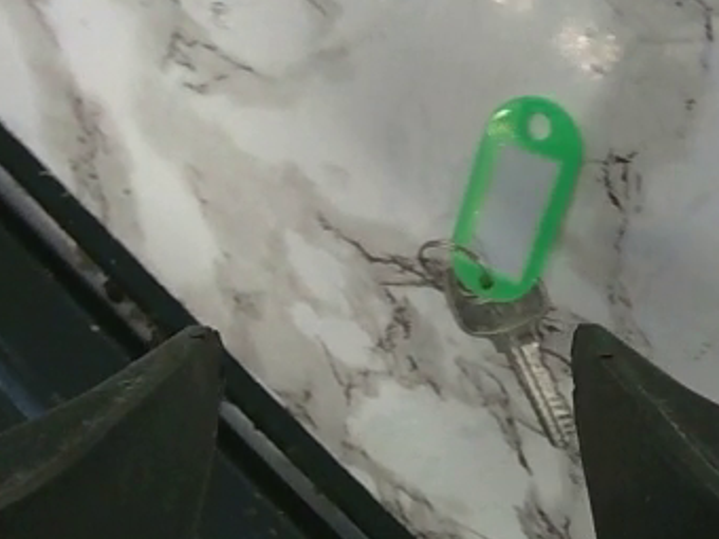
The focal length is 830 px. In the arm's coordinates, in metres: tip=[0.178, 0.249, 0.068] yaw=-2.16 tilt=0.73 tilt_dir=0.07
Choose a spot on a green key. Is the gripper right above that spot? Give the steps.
Green key: pixel (519, 193)
Spot straight below the gripper: (509, 255)
Error right in the image ~ 0.003 m
Error up in the image ~ 0.015 m
Image right, in the arm's axes = (cos(yaw), sin(yaw)) = (cos(-2.16), sin(-2.16)) = (-0.556, -0.831)
Image up, in the arm's axes = (-sin(yaw), cos(yaw)) = (0.831, -0.556)
Move = error right * image right + error up * image up = 0.003 * (-0.556, -0.831) + 0.015 * (0.831, -0.556) = (0.011, -0.011) m
New position = tip + move = (0.178, 0.249) + (0.011, -0.011) = (0.189, 0.238) m
Length of the move = sqrt(0.011**2 + (-0.011)**2) = 0.016 m
Lined up (within 0.02 m)? 0.016 < 0.02, so yes
